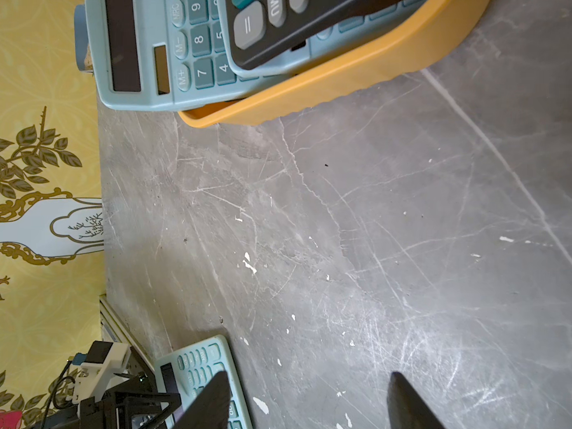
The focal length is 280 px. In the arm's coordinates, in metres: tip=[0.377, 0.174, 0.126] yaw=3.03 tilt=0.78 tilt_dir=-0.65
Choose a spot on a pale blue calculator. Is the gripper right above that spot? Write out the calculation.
Pale blue calculator: at (156, 40)
Where the gripper would land: (422, 295)
Error right in the image: about -0.176 m
Error up in the image: about 0.172 m
Image right, in the arm's axes = (cos(yaw), sin(yaw)) = (cos(3.03), sin(3.03)) = (-0.994, 0.111)
Image up, in the arm's axes = (-sin(yaw), cos(yaw)) = (-0.111, -0.994)
Move = error right * image right + error up * image up = -0.176 * (-0.994, 0.111) + 0.172 * (-0.111, -0.994) = (0.156, -0.191) m
Target = tip + move = (0.377, 0.174) + (0.156, -0.191) = (0.533, -0.017) m
Length of the move = sqrt(0.156^2 + (-0.191)^2) = 0.247 m
Lined up (within 0.02 m)? 0.247 >= 0.02, so no
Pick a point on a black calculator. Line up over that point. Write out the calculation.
Black calculator: at (277, 11)
Where the gripper would land: (422, 295)
Error right in the image: about -0.053 m
Error up in the image: about 0.150 m
Image right, in the arm's axes = (cos(yaw), sin(yaw)) = (cos(3.03), sin(3.03)) = (-0.994, 0.111)
Image up, in the arm's axes = (-sin(yaw), cos(yaw)) = (-0.111, -0.994)
Move = error right * image right + error up * image up = -0.053 * (-0.994, 0.111) + 0.150 * (-0.111, -0.994) = (0.036, -0.155) m
Target = tip + move = (0.377, 0.174) + (0.036, -0.155) = (0.413, 0.019) m
Length of the move = sqrt(0.036^2 + (-0.155)^2) = 0.159 m
Lined up to begin with (within 0.02 m)? 0.159 >= 0.02, so no
